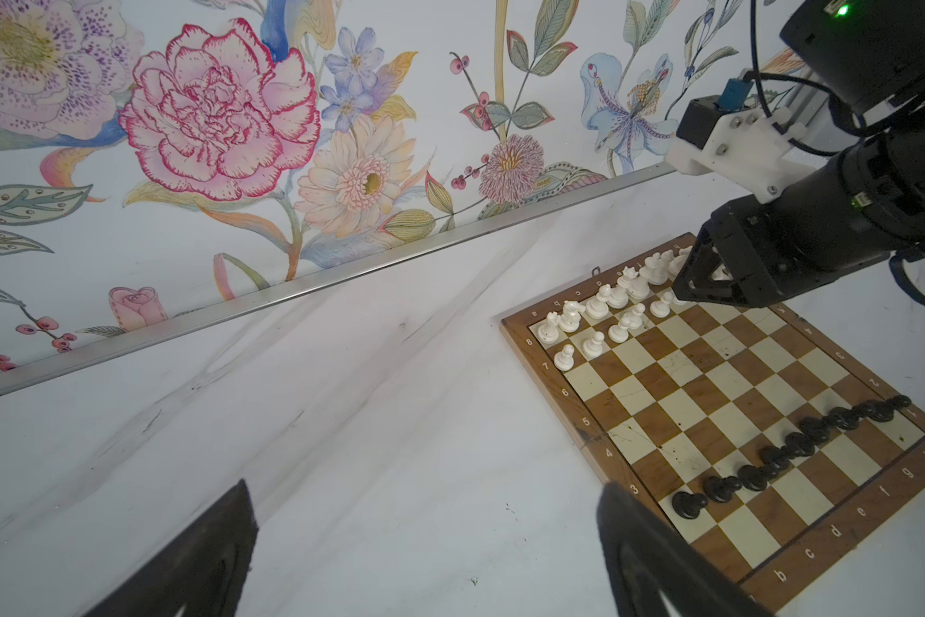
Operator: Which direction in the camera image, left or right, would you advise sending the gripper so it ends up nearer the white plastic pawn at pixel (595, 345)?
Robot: right
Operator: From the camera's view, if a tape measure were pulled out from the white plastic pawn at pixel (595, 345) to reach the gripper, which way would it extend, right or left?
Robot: left
